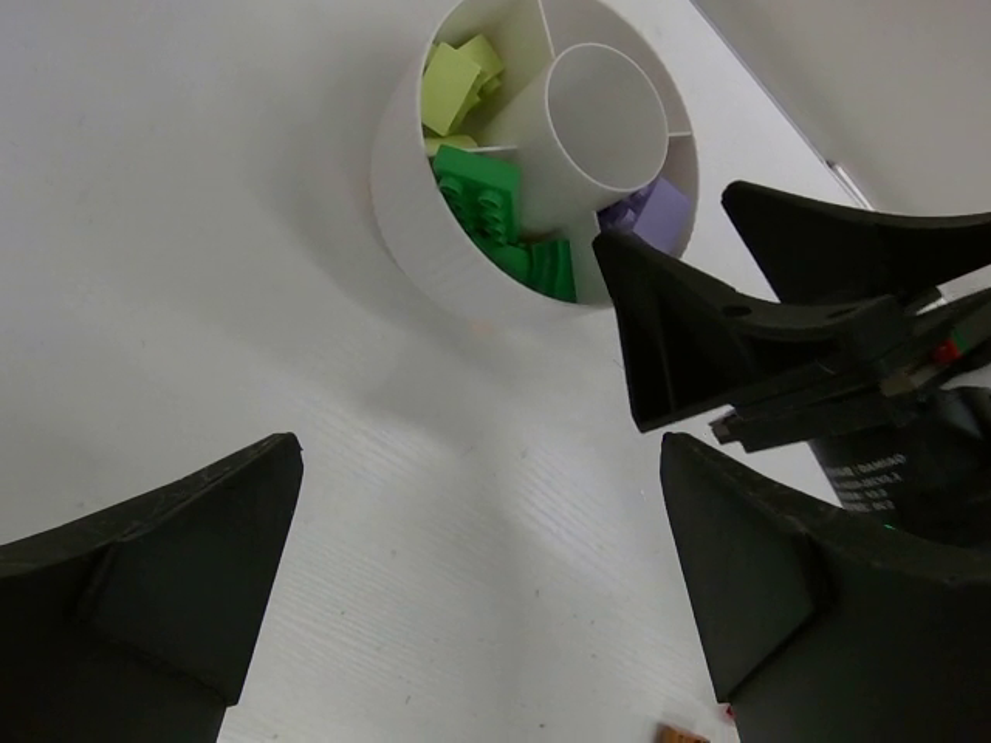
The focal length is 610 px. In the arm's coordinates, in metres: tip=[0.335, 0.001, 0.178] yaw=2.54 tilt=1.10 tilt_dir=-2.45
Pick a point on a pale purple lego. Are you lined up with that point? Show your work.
Pale purple lego: at (655, 212)
Spot straight below the gripper: (326, 456)
Error right in the picture: about 0.112 m
Error up in the picture: about 0.102 m
Picture right, in the arm's axes = (cos(yaw), sin(yaw)) = (cos(2.54), sin(2.54)) = (-0.824, 0.566)
Picture up, in the arm's axes = (-sin(yaw), cos(yaw)) = (-0.566, -0.824)
Move = error right * picture right + error up * picture up = 0.112 * (-0.824, 0.566) + 0.102 * (-0.566, -0.824) = (-0.150, -0.021) m
Target = tip + move = (0.335, 0.001) + (-0.150, -0.021) = (0.185, -0.020) m
Length of the move = sqrt((-0.150)^2 + (-0.021)^2) = 0.151 m
Lined up (within 0.02 m)? 0.151 >= 0.02, so no
